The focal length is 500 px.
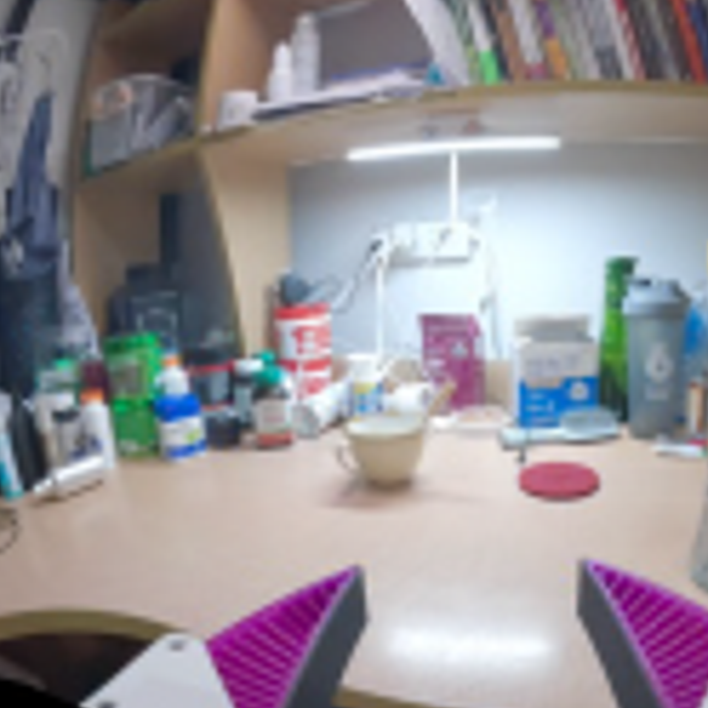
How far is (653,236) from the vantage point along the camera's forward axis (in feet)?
2.483

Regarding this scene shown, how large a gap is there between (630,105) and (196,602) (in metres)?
0.708

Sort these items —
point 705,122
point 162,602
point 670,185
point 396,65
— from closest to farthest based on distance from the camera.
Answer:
point 162,602 → point 705,122 → point 670,185 → point 396,65

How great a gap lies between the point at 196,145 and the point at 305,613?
2.430ft

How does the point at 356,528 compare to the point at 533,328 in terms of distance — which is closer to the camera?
the point at 356,528

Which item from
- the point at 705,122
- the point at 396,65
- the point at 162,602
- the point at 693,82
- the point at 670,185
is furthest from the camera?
the point at 396,65

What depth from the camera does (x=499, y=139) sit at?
0.628 m

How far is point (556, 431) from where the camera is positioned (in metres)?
0.650

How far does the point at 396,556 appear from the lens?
39.6 centimetres

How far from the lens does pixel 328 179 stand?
0.950 meters

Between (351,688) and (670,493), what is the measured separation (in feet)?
1.273

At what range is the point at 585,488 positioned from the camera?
1.539 feet

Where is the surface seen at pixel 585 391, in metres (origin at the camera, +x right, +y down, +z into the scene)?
(0.340, 0.054, 0.683)

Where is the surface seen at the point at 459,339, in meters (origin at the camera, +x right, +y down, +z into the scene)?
(0.166, -0.023, 0.780)

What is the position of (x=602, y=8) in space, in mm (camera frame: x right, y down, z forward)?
(293, -470, 481)

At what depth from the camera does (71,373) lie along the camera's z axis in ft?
2.204

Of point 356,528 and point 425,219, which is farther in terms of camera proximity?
point 425,219

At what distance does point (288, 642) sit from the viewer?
106mm

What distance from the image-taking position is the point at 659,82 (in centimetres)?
44.1

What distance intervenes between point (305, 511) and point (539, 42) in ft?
2.077

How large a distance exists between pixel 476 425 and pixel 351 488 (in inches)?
10.22

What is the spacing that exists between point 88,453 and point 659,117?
920 mm
